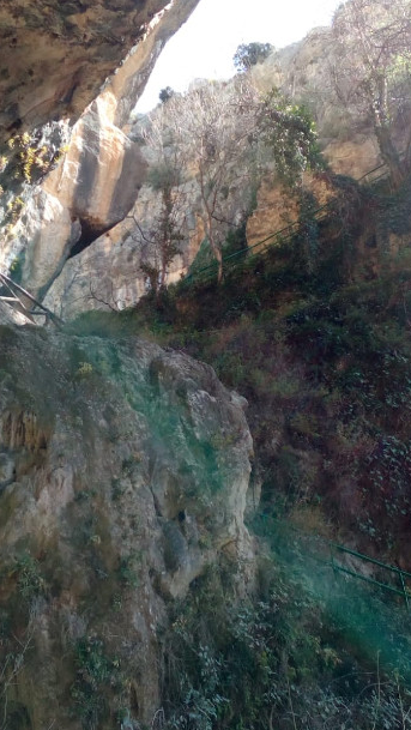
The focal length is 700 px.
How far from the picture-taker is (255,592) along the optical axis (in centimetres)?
847

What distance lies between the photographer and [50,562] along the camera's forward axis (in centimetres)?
671

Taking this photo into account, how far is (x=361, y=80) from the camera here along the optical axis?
61.5ft

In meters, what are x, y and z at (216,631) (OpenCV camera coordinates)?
(0.12, 2.92, 7.62)

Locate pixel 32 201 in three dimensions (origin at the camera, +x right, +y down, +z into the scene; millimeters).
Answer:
(-4450, -4207, 18164)

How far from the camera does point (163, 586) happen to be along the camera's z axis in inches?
293

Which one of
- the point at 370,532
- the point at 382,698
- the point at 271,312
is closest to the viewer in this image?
the point at 382,698

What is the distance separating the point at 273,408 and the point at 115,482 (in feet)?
18.2

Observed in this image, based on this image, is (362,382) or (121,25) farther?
(362,382)

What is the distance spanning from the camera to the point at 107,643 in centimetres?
645

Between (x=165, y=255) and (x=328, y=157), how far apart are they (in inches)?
291

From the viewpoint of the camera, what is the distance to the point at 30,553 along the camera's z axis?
6587mm

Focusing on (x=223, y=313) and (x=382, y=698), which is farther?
(x=223, y=313)

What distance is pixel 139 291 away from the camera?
100ft

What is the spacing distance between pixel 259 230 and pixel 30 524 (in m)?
15.6

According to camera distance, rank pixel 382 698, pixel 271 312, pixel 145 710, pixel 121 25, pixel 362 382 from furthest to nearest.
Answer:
pixel 271 312
pixel 362 382
pixel 121 25
pixel 382 698
pixel 145 710

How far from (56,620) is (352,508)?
608 centimetres

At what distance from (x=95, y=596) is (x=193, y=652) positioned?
4.23 feet

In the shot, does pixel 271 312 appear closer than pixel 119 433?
No

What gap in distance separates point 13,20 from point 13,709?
8000 millimetres

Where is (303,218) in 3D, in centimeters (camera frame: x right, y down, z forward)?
(269, -400, 1898)

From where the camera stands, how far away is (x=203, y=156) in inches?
767

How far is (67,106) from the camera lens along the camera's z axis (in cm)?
1237
